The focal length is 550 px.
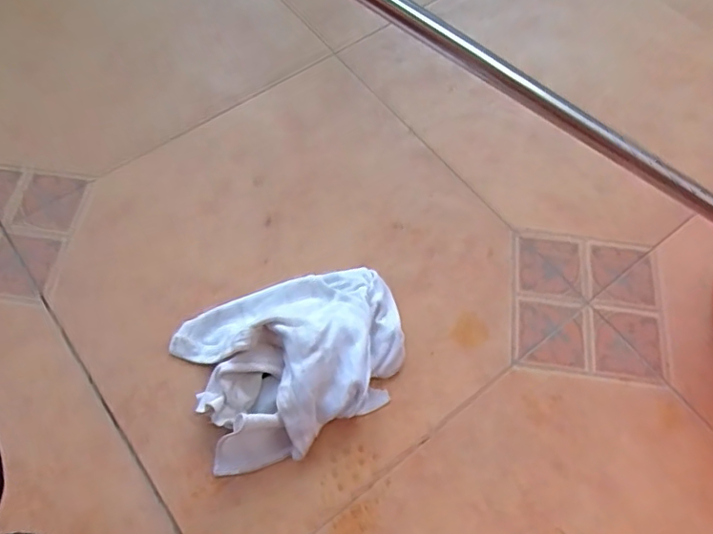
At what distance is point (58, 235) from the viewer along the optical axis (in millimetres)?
662

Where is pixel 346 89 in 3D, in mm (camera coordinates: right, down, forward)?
(-14, -254, 785)

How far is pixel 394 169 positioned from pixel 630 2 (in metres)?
0.507

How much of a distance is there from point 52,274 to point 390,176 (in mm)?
424

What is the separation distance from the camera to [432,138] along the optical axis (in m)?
0.752

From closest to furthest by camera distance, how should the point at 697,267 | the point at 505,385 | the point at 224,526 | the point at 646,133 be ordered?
the point at 224,526, the point at 505,385, the point at 697,267, the point at 646,133

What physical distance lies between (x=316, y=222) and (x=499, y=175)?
0.246m

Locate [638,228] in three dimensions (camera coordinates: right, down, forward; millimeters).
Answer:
(355, -49, 695)

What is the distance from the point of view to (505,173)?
0.716 metres

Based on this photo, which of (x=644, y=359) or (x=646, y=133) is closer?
(x=644, y=359)

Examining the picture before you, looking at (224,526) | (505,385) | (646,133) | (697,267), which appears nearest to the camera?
(224,526)

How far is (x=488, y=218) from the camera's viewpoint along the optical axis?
2.254 ft

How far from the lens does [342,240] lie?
67.0 centimetres

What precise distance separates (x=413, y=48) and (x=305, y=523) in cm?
64.1

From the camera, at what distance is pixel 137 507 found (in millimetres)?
546

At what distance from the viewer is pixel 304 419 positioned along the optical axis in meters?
0.538

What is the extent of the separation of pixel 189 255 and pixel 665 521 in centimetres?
58.5

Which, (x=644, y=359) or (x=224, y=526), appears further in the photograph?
(x=644, y=359)

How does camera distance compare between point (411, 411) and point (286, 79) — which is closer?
point (411, 411)

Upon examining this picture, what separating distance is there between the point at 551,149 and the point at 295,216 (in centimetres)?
35.4

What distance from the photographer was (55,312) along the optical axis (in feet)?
2.040

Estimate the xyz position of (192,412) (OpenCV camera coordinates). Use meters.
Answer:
(-0.168, 0.149, 0.564)

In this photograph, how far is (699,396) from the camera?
60.2 centimetres
